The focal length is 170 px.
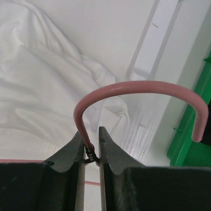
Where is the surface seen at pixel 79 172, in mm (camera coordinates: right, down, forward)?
(-11, 28, 72)

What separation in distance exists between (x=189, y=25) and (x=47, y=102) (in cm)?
27.6

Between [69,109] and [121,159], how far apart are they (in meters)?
0.21

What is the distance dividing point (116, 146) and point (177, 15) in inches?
11.57

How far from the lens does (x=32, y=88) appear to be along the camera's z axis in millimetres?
283

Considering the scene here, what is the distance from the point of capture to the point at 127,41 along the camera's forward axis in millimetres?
295

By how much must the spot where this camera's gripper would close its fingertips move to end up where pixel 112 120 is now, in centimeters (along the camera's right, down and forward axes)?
(2.2, 0.3, 14.0)

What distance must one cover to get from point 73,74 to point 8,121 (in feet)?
0.44

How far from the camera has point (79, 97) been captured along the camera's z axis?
285 millimetres

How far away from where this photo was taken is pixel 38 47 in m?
0.28

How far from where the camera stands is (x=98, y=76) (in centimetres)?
28.7

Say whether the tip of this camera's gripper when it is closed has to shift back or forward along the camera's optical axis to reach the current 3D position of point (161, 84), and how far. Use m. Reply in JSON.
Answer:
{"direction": "back", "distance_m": 0.079}

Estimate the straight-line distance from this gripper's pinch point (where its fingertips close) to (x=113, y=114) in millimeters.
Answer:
143

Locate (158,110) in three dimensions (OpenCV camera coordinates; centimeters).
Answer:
(8.9, 0.9, 29.3)

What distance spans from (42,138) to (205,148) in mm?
274

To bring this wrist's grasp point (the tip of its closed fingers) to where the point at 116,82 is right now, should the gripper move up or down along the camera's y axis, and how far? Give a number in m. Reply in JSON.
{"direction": "up", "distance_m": 0.061}

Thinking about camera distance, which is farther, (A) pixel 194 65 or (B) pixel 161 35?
(A) pixel 194 65

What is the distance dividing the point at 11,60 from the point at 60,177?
0.30m

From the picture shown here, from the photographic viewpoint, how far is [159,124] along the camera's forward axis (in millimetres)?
293

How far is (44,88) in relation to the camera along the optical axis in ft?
0.93

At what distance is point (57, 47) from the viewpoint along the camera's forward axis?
28.4cm

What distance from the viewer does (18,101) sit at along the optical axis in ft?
0.92

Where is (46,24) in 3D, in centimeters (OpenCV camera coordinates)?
(-9.8, -13.4, 28.0)
